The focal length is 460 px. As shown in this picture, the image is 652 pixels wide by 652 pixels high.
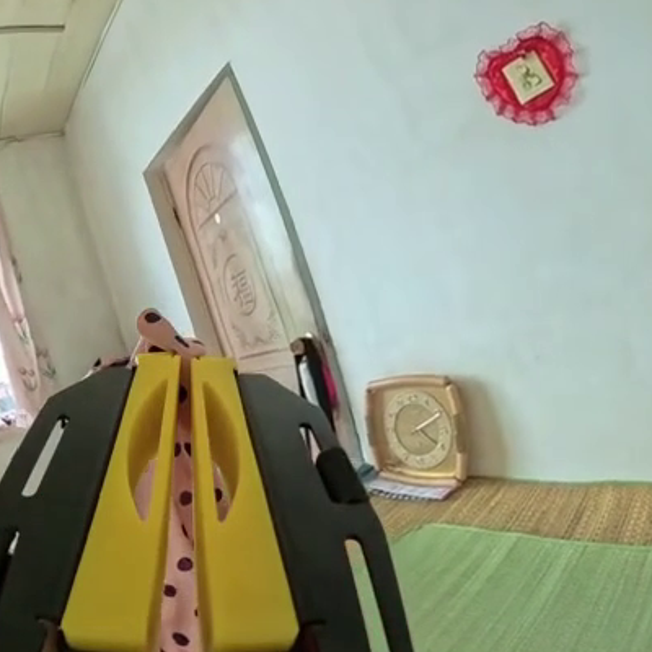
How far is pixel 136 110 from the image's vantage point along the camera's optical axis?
238.9 centimetres

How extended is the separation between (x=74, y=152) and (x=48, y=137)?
0.280m

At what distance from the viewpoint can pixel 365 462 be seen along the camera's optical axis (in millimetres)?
1752

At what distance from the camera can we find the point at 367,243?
158.9cm

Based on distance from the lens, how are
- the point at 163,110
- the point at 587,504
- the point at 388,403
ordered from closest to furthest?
the point at 587,504, the point at 388,403, the point at 163,110

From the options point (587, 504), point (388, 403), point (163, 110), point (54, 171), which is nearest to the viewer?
point (587, 504)

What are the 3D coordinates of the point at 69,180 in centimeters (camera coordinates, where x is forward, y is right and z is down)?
(321.1, -197.9, -123.1)

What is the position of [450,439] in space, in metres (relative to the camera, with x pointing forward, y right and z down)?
(1.467, 0.412, 0.349)

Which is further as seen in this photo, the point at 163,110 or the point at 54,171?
the point at 54,171

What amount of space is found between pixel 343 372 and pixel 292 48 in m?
1.229

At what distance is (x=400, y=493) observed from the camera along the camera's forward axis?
152.9 centimetres

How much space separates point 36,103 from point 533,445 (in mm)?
3579

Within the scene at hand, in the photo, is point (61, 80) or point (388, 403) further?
point (61, 80)

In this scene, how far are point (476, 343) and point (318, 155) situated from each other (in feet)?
2.714

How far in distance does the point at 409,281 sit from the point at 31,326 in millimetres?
2695

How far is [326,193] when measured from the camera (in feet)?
5.410

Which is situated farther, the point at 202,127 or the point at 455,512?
the point at 202,127

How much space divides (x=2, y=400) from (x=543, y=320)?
3306 millimetres

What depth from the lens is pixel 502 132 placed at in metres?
1.168

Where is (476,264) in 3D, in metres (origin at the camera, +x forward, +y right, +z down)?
(1.339, 0.441, -0.177)

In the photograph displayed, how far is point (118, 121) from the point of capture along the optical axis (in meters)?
2.575

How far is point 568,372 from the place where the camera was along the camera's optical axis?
3.985 ft

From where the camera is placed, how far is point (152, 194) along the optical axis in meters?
2.529
